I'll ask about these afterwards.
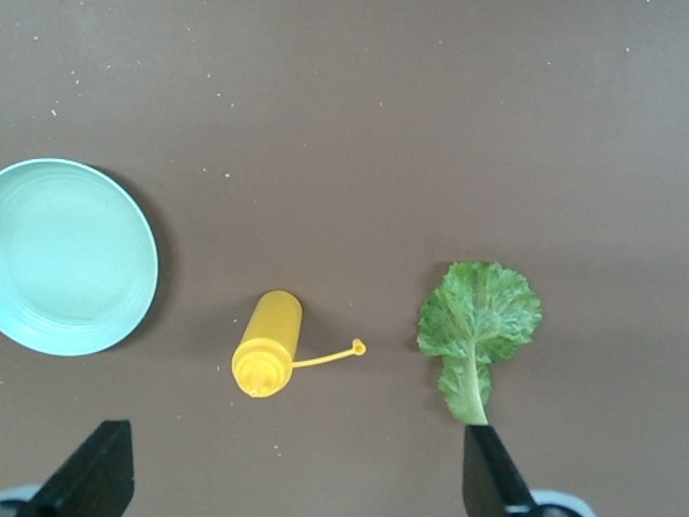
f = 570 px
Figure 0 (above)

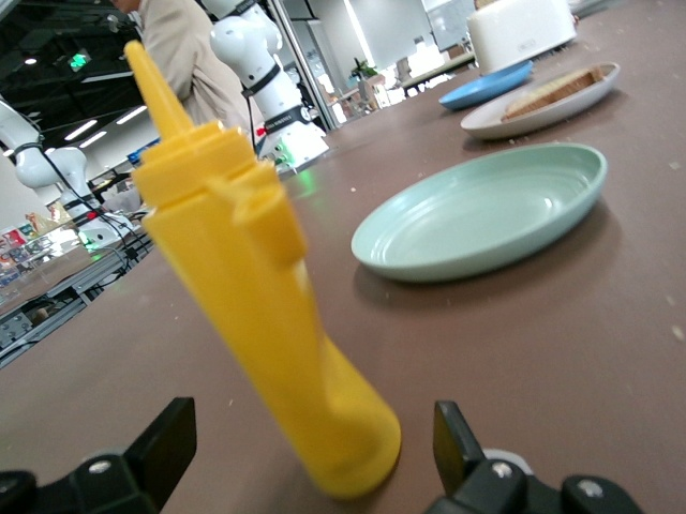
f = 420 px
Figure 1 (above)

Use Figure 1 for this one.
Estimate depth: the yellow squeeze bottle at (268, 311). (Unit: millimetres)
The camera is 122 mm from the yellow squeeze bottle at (268, 311).

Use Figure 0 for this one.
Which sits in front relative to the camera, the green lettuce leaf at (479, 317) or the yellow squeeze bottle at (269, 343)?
It's the yellow squeeze bottle.

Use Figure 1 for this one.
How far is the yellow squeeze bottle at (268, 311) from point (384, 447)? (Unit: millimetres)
Just about 78 mm.

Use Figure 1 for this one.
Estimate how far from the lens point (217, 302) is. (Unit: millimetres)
Estimated at 119 mm.

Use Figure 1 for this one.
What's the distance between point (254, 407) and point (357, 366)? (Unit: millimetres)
Around 69 mm, point to point.

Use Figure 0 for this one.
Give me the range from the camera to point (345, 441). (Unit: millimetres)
Somewhere near 612 mm.

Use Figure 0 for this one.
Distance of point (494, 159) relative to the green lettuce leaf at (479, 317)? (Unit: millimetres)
About 155 mm apart.

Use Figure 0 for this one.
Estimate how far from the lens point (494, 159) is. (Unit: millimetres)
Close to 540 mm.

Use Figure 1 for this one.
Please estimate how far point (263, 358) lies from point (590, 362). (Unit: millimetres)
Around 139 mm, point to point.

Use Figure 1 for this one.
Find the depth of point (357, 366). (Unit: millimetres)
243 mm or so.

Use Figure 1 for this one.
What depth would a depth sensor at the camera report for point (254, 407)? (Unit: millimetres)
About 252 mm.

